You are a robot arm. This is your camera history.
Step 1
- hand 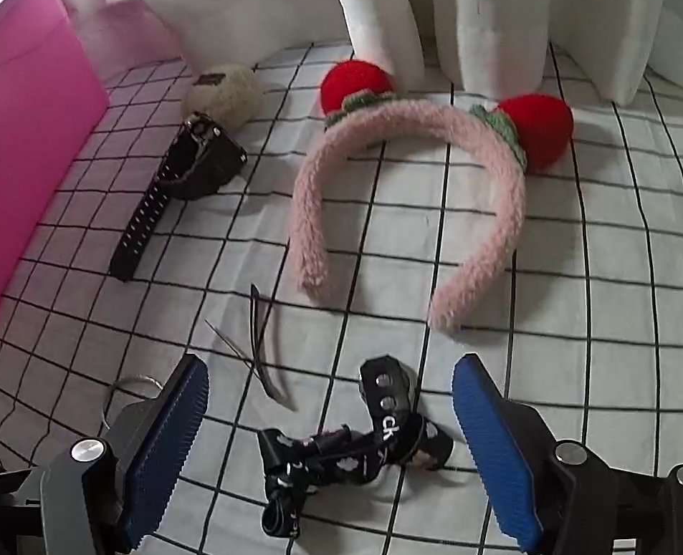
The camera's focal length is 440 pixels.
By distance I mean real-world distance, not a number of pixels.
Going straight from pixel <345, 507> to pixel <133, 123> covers 0.393 m.
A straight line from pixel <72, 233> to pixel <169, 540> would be 0.268 m long.
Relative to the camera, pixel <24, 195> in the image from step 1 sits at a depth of 0.323 m.
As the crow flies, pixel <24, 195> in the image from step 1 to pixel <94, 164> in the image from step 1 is 0.079 m.
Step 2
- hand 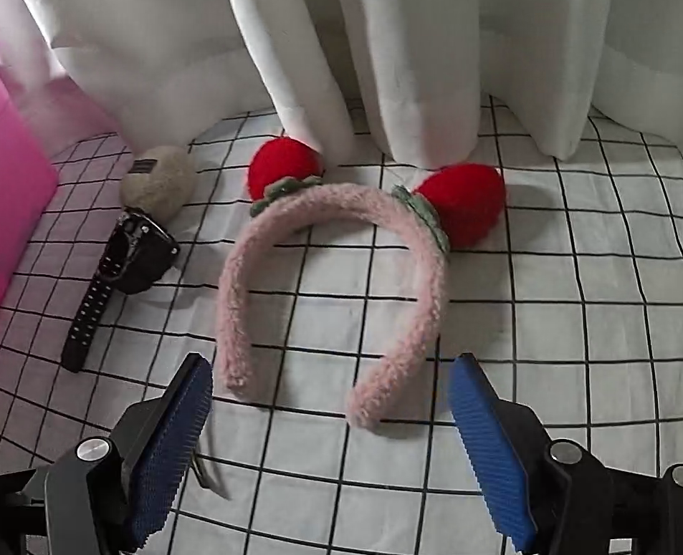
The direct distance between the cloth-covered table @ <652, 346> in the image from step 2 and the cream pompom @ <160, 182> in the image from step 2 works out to 0.381 m.
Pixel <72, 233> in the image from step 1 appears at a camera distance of 0.333 m.
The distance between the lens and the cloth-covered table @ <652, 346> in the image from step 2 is 0.230 m.
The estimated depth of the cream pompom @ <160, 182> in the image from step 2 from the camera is 0.329 m.
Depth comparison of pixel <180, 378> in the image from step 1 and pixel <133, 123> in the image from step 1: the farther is pixel <133, 123> in the image from step 1.
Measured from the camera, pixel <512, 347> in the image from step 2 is 0.252 m away.
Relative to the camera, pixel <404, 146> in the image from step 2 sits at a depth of 0.318 m.
